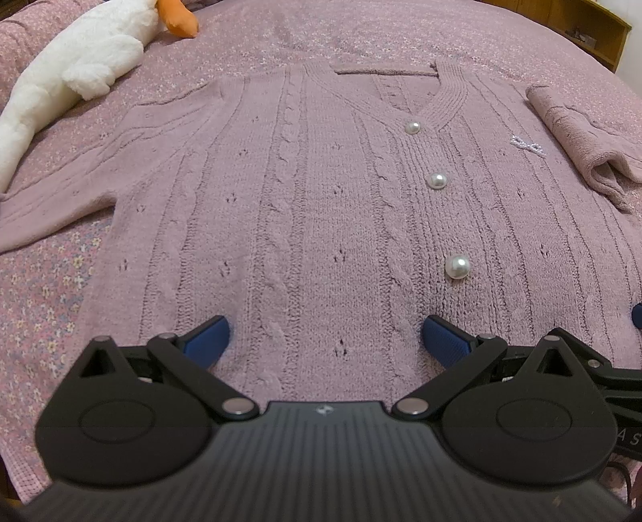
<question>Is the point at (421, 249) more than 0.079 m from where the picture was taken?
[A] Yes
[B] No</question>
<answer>[A]</answer>
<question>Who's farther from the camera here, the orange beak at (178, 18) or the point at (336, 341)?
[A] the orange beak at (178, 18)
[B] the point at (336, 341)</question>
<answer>[A]</answer>
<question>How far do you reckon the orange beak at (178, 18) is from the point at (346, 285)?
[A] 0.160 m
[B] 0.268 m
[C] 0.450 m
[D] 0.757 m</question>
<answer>[D]</answer>
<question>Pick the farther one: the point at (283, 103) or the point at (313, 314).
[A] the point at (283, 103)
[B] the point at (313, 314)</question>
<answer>[A]</answer>
